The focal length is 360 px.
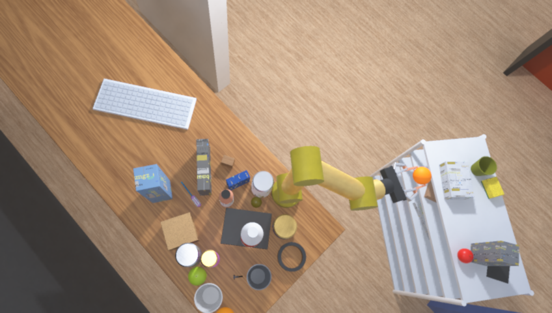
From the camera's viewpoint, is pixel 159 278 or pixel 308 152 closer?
pixel 308 152

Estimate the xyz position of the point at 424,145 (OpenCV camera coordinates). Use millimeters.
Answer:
(694, -53, 1664)

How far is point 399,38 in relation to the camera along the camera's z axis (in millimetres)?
2667

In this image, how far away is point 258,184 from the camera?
3.946 ft

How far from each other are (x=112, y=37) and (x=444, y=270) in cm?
175.9

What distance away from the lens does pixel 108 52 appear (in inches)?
55.47

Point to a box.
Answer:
(179, 231)

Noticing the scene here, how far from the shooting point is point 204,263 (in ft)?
3.574

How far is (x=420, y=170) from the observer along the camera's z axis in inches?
48.02

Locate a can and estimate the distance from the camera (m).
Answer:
(284, 226), 1.245 m

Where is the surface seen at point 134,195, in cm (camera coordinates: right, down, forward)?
(-50.2, 13.7, 125.8)

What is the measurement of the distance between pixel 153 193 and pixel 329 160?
4.625 feet

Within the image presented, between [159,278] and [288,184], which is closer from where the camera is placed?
[288,184]

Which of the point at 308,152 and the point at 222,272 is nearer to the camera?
the point at 308,152

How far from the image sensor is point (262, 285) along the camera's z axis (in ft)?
3.845

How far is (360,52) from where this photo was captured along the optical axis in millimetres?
2595

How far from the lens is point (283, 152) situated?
7.583 feet

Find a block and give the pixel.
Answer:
(228, 161)

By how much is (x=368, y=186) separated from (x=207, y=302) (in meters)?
0.646

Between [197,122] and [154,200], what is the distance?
0.333m
